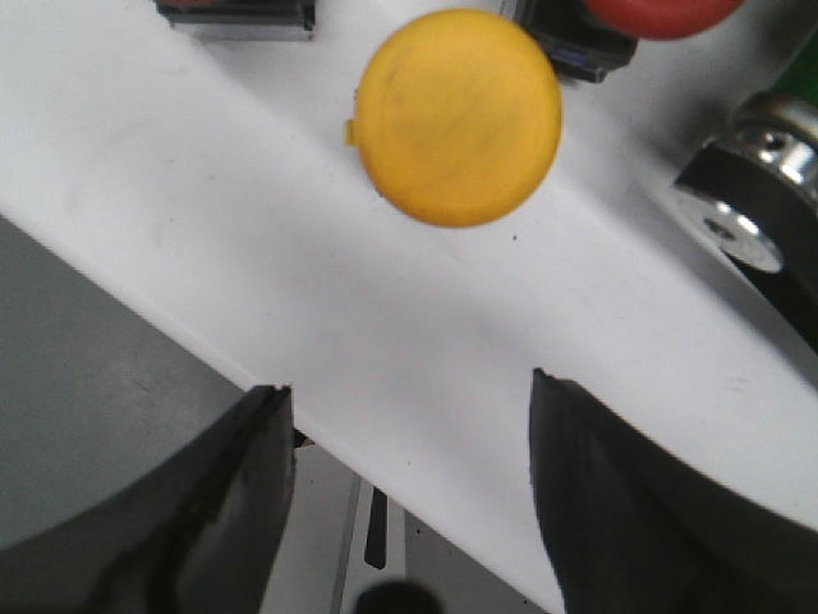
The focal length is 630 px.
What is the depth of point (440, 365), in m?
0.20
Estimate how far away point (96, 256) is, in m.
0.19
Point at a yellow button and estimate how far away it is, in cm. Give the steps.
Position in the image: (455, 128)
Edges: (383, 194), (534, 42)
Size in pixels = sqrt((534 - 383)^2 + (194 - 42)^2) = 214 px
Physical size: about 3.9 cm
Distance from the camera = focal length * physical size / size in pixels = 630 * 3.9 / 214 = 11.5 cm
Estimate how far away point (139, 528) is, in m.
0.07
